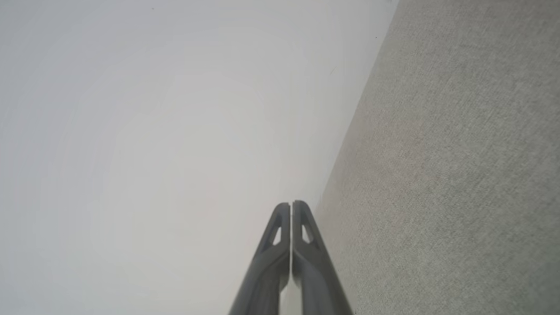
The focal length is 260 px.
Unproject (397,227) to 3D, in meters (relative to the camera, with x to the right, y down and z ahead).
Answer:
(0.103, 0.061, 0.224)

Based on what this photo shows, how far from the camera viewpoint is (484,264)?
14.4 centimetres

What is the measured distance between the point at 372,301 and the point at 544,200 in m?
0.170

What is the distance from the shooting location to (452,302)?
0.160 m

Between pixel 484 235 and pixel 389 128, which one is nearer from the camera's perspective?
pixel 484 235

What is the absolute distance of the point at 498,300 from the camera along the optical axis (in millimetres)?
133

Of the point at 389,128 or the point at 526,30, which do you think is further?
the point at 389,128

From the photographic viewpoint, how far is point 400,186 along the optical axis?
23.1 cm

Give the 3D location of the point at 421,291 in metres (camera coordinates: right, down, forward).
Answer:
(0.103, 0.098, 0.184)

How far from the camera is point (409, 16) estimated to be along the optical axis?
29.8cm

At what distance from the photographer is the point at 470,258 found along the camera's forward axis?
153 millimetres

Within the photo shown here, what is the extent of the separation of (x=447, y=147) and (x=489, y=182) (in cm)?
4.3

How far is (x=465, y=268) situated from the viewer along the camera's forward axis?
0.154 m

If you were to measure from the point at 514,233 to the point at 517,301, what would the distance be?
0.034 metres

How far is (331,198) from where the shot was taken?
0.414 meters

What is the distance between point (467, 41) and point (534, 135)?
9.5 cm

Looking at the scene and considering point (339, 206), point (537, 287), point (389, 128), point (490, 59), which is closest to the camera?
point (537, 287)

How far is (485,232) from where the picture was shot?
147mm

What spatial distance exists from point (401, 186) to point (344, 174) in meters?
0.149

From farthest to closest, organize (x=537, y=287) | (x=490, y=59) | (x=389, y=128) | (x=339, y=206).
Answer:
(x=339, y=206) > (x=389, y=128) > (x=490, y=59) > (x=537, y=287)

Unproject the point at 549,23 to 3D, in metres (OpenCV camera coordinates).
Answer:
(0.144, -0.072, 0.131)

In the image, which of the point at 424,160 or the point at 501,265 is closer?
the point at 501,265

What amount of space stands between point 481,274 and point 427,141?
104 millimetres
